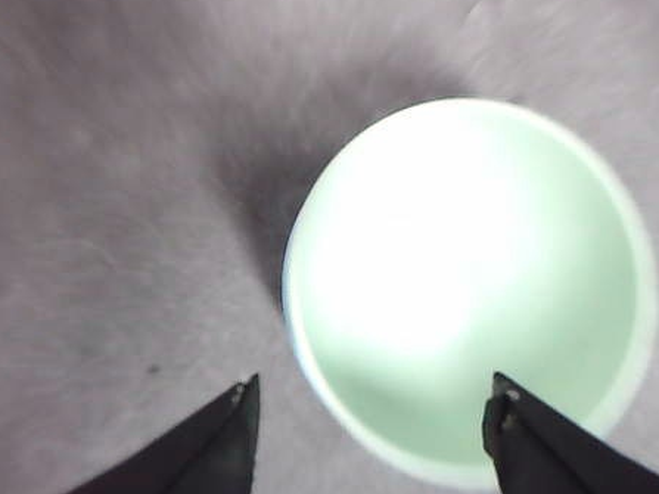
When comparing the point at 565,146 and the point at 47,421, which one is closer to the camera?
the point at 565,146

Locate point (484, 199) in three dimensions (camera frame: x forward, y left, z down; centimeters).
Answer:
(30.5, -7.1, -2.2)

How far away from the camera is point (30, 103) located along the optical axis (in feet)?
1.002

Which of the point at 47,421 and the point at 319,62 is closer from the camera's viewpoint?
the point at 47,421

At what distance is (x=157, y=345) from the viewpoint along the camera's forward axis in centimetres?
30.3

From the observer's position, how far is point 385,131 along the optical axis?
10.54 inches

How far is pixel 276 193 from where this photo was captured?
12.48 inches

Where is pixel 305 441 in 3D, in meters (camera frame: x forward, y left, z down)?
(0.309, 0.011, 0.090)

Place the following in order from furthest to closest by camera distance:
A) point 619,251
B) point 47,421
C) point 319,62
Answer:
point 319,62, point 47,421, point 619,251

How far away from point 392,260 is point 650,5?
197mm

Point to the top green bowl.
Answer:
(468,283)

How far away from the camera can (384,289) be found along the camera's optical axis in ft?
1.030

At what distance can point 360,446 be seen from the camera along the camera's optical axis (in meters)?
0.312

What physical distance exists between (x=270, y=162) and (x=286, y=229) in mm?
32

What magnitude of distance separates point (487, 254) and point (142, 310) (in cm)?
15.9

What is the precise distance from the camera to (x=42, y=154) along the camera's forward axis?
304mm

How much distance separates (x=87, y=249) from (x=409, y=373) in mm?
153

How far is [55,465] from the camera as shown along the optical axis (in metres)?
0.293
